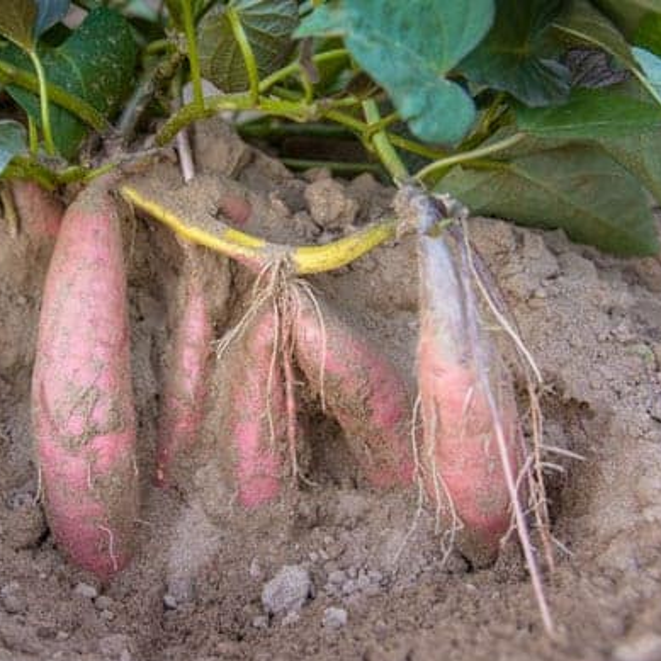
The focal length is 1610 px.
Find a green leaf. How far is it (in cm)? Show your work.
Pixel: (563, 197)
Edges: (449, 174), (651, 216)
Size in the image = √((651 - 449)² + (216 - 174)²) = 206 px
True size ≈ 9.9 cm
Depth = focal length × true size / size in the image = 1610 × 9.9 / 206 = 77.4 cm
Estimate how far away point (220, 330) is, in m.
0.77
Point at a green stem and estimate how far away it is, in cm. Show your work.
Pixel: (468, 155)
Edges: (413, 177), (524, 136)
Size in the image = √((524 - 413)² + (177 - 136)²) = 118 px
True size ≈ 5.1 cm
Depth = focal length × true size / size in the image = 1610 × 5.1 / 118 = 69.6 cm
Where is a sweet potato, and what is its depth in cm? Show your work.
Pixel: (87, 388)
Edges: (84, 191), (97, 575)
Size in the image = √((97 - 84)² + (575 - 191)²) = 384 px
True size ≈ 17.4 cm
Depth = focal length × true size / size in the image = 1610 × 17.4 / 384 = 73.0 cm
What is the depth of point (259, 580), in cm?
72.2
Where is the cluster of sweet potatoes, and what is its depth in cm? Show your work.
Pixel: (252, 389)
Edges: (38, 359), (517, 427)
Size in the image = √((517 - 38)² + (427 - 359)²) = 484 px
True size ≈ 21.9 cm
Depth = focal length × true size / size in the image = 1610 × 21.9 / 484 = 72.8 cm
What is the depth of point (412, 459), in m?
0.73
